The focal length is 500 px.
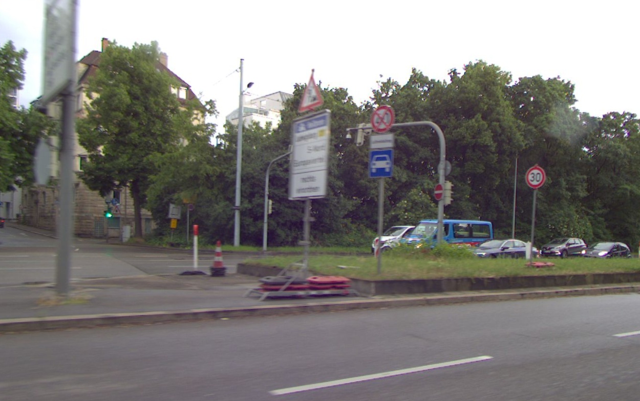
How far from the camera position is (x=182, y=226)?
39369 mm

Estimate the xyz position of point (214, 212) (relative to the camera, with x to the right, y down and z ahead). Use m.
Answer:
(-7.15, 0.78, 34.02)

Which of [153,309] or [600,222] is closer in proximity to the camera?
[153,309]

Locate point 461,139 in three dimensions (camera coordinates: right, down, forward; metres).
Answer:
(11.32, -4.68, 41.01)

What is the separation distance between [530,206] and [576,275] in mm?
38146

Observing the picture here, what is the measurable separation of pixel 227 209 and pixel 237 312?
25712mm

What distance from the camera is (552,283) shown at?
45.4 ft

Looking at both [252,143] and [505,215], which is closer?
[252,143]

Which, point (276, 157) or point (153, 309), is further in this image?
point (276, 157)

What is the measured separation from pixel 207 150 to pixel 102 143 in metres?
18.1

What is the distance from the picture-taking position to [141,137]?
42.5 m

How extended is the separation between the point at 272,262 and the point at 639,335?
29.1 ft

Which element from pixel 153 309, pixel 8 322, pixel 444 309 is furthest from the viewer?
pixel 444 309

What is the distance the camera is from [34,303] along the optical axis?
7517 mm

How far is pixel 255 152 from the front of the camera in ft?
117

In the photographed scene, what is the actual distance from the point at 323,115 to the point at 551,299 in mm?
6789

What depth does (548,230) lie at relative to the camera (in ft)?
160

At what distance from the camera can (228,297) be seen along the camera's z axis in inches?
363

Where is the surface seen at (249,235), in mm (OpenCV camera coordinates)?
(-5175, 2419, 36359)

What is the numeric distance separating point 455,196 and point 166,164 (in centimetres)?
2313

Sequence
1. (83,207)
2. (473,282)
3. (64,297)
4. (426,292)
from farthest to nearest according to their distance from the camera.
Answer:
1. (83,207)
2. (473,282)
3. (426,292)
4. (64,297)

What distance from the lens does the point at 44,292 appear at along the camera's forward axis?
30.0ft

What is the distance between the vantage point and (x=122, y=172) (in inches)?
1640
